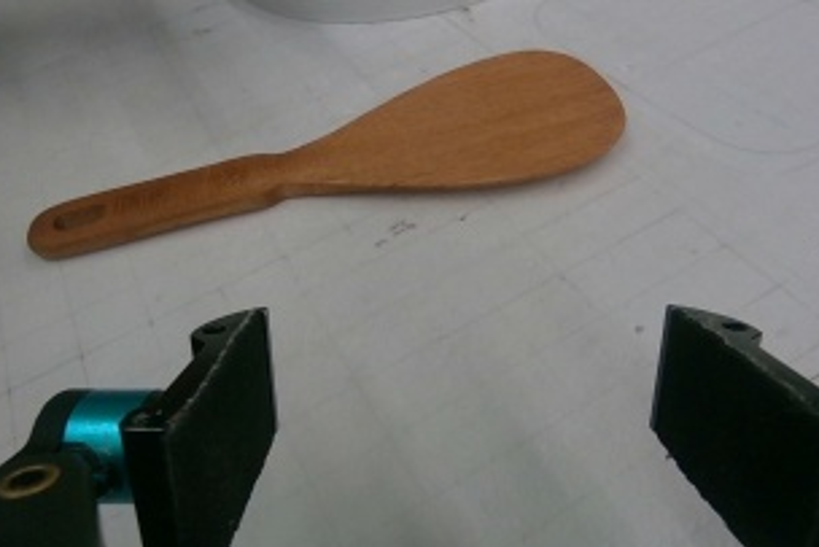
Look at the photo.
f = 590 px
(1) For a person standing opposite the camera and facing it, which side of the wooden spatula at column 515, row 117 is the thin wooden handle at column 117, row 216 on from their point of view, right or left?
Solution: right
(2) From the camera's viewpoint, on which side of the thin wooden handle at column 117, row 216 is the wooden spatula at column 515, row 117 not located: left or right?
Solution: left
